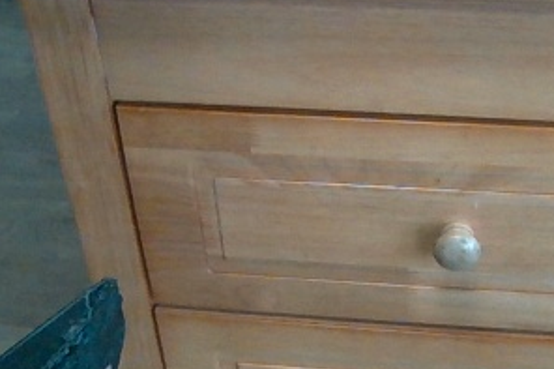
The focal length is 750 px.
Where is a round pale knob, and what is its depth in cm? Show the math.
Position in the image: (459, 251)
Endpoints: (456, 223), (456, 270)
Span in the image = 270 - 223 = 47 px
Real span ≈ 2.5 cm
Distance = focal length × real span / span in the image = 750 × 2.5 / 47 = 39.9 cm
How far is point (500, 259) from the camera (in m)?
0.417
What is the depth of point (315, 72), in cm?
36.4
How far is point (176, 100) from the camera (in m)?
0.382
